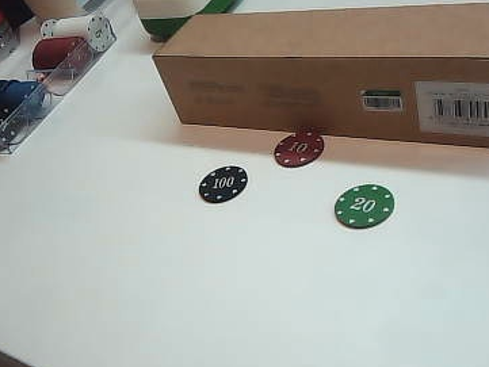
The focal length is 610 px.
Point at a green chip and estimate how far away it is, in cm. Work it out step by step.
Position in the image: (363, 206)
Edges: (335, 206), (393, 206)
Span in the image = 393 - 335 = 58 px
Real span ≈ 3.7 cm
Distance from the camera = focal length · real span / span in the image = 610 · 3.7 / 58 = 38.9 cm
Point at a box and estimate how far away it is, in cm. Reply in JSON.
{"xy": [438, 72], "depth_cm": 38.1}
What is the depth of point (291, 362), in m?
0.338
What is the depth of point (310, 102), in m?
0.451
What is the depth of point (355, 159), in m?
0.436
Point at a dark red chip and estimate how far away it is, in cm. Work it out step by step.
Position in the image: (297, 149)
Edges: (275, 157), (322, 142)
Span in the image = √((322 - 275)² + (157 - 142)²) = 49 px
Real span ≈ 3.7 cm
Distance from the camera = focal length · real span / span in the image = 610 · 3.7 / 49 = 46.1 cm
